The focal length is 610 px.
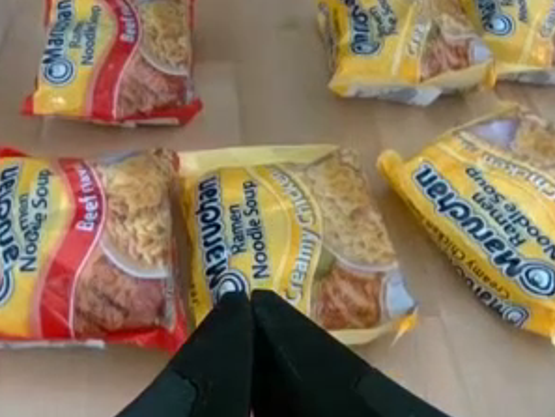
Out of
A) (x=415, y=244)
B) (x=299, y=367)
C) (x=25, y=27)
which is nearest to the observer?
(x=299, y=367)

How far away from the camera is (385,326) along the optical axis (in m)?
0.30

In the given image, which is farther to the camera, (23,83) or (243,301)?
(23,83)

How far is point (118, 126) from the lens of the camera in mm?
414

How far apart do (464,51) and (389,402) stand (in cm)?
40.1

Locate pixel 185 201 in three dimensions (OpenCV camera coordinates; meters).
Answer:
(-0.054, -0.004, 0.350)

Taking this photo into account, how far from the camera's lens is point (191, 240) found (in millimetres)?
328

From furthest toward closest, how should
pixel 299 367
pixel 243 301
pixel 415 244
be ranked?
pixel 415 244, pixel 243 301, pixel 299 367

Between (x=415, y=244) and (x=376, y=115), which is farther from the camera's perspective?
(x=376, y=115)

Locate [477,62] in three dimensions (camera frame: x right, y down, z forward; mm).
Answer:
(132, -98, 429)

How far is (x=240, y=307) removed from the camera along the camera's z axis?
0.317 ft

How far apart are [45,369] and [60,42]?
0.752ft

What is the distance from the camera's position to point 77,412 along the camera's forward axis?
28.2cm

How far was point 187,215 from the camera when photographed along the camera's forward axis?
0.34 m

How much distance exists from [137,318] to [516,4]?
1.211 feet

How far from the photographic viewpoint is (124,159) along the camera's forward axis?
1.091 feet

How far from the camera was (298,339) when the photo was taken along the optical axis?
0.09 metres

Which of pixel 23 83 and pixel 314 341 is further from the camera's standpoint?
pixel 23 83

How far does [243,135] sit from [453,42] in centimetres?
15.6

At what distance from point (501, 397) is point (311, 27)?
1.055 feet

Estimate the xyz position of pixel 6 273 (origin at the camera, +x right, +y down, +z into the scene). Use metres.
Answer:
(-0.134, 0.033, 0.284)

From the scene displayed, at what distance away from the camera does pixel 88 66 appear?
396 mm

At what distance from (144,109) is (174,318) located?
172mm
